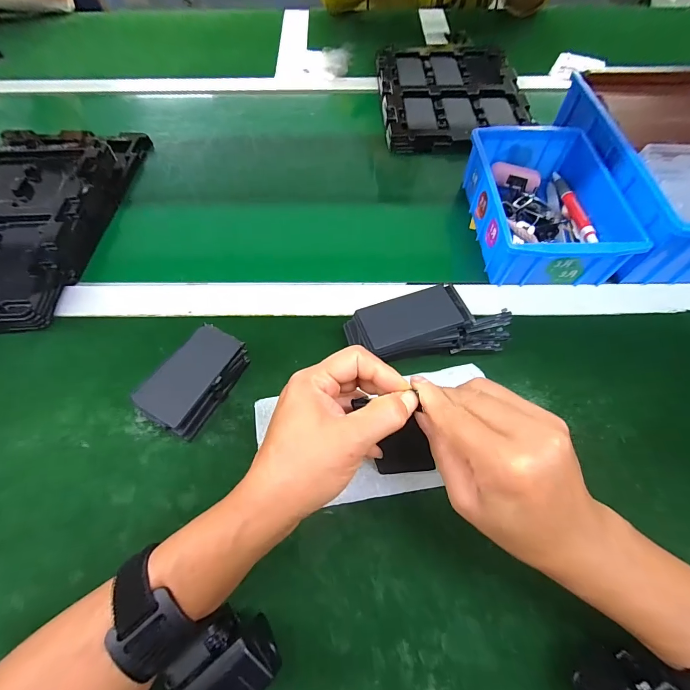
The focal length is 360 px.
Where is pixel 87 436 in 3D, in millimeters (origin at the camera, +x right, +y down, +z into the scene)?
(-220, 79, 295)

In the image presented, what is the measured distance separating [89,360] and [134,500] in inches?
5.80

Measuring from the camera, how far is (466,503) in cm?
20.2

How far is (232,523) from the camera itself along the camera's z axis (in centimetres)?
19.0

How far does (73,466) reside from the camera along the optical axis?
0.28 metres

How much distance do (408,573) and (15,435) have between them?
337mm

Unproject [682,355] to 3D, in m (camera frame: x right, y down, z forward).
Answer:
(0.326, 0.012, 0.356)

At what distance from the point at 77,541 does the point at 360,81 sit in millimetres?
703

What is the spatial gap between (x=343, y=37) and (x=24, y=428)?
0.79 meters

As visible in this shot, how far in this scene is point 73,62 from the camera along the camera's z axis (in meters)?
0.66

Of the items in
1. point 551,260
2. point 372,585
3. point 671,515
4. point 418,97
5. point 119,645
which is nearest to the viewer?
point 119,645

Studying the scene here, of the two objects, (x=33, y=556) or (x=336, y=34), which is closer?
(x=33, y=556)

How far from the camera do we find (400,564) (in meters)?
0.25

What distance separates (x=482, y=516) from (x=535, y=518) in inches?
1.08

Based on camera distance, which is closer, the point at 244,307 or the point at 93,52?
the point at 244,307

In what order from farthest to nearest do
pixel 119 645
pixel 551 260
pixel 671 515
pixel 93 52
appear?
pixel 93 52 > pixel 551 260 > pixel 671 515 > pixel 119 645

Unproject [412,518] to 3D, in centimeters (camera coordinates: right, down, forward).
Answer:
(5.0, 13.1, 26.8)

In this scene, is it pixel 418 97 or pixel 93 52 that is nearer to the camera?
pixel 418 97

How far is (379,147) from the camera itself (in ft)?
1.71

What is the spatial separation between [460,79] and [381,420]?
612 millimetres

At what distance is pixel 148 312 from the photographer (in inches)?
14.42

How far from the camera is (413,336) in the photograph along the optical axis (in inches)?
12.30

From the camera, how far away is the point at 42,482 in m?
0.27
